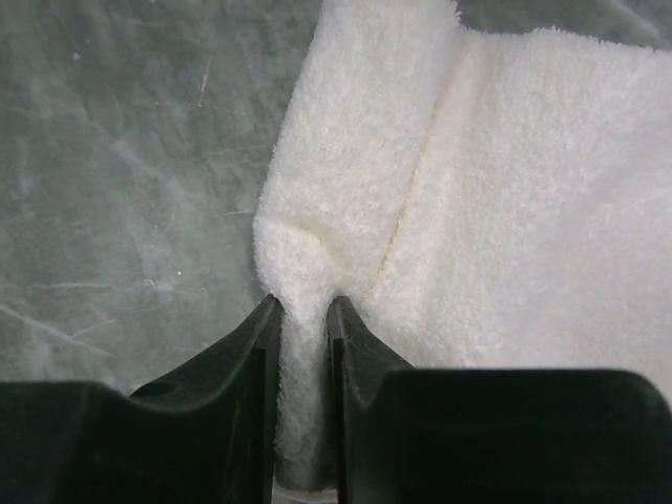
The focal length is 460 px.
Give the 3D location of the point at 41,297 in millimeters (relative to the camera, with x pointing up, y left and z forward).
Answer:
(-17, 108, 163)

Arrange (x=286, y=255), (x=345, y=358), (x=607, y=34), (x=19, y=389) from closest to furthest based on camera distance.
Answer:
(x=19, y=389) → (x=345, y=358) → (x=286, y=255) → (x=607, y=34)

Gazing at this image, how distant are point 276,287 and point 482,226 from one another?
6.5 cm

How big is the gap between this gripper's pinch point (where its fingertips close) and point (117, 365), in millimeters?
74

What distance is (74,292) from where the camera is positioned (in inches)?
6.42

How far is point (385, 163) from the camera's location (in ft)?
0.462

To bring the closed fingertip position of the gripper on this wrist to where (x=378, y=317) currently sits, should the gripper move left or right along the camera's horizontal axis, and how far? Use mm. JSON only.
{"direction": "right", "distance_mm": 22}

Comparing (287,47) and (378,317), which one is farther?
(287,47)

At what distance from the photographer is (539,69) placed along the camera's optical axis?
142 mm

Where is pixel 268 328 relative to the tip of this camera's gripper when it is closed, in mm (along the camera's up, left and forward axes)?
(0, 8, -39)

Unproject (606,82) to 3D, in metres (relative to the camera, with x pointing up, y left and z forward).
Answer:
(0.051, -0.081, 0.138)

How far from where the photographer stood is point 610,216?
0.462 ft

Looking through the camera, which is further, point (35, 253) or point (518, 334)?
point (35, 253)

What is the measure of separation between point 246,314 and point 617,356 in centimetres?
12.1

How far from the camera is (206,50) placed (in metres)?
0.167

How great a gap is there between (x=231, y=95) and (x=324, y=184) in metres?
0.057

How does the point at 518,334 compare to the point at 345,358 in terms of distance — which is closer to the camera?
the point at 345,358

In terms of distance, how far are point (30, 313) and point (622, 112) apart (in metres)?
0.209

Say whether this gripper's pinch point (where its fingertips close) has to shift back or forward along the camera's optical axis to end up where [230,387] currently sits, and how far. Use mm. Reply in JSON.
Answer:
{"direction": "back", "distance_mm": 76}

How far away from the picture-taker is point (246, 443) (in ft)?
0.229

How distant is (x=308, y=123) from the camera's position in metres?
0.140

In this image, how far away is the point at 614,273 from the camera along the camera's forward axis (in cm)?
14.1

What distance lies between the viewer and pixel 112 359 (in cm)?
16.1

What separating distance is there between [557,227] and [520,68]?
0.168 ft

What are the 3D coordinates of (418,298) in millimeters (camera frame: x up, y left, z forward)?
(-14, -25, 142)

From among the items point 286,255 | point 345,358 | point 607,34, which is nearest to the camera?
point 345,358
